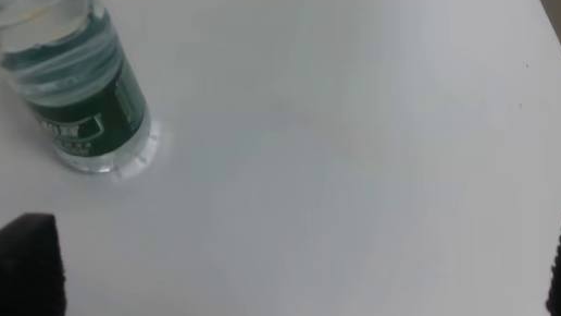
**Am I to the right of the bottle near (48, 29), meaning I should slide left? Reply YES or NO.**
YES

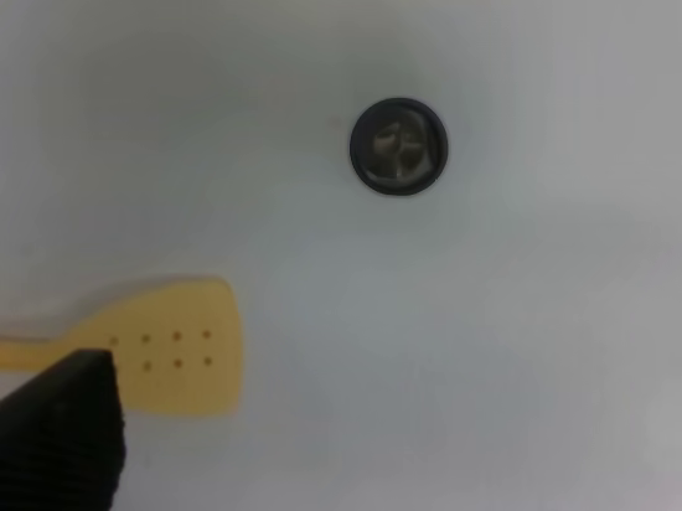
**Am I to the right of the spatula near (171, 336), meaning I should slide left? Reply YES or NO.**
YES

